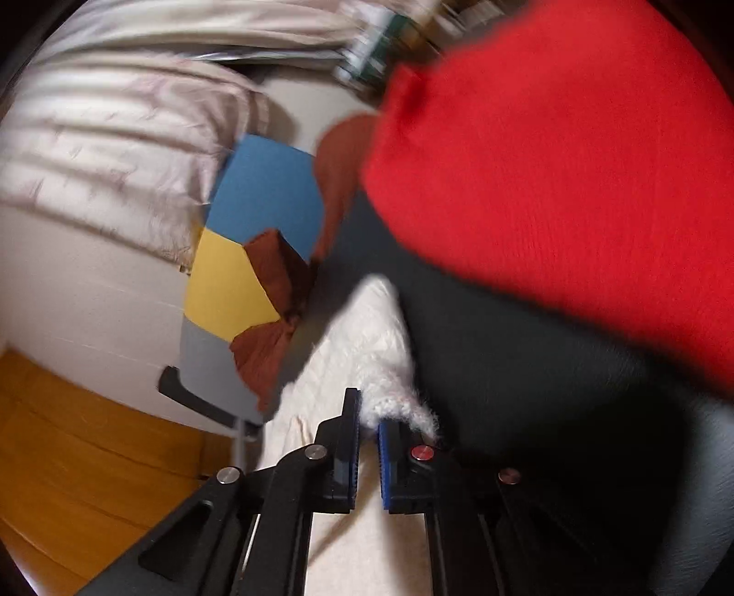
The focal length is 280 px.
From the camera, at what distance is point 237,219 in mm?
856

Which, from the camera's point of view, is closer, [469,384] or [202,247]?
[469,384]

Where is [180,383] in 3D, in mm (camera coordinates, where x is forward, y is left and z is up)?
(1153, 921, -318)

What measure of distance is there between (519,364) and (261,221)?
934 millimetres

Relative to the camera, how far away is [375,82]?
899 mm

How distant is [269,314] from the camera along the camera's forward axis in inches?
38.68

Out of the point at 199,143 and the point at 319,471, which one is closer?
the point at 319,471

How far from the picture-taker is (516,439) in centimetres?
9.5

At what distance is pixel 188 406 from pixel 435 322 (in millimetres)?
1499

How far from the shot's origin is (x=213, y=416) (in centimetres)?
123.6

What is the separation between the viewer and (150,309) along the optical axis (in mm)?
1100

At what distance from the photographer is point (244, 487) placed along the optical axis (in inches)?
2.49

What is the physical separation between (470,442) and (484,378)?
3.1 cm

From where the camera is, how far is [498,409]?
0.11 meters

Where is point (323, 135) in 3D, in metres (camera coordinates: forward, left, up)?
(0.521, 0.093, 0.406)

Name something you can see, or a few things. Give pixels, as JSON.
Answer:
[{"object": "white sweater", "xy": [367, 349]}, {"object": "red garment", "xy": [574, 184]}]

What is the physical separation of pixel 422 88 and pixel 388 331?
193 mm
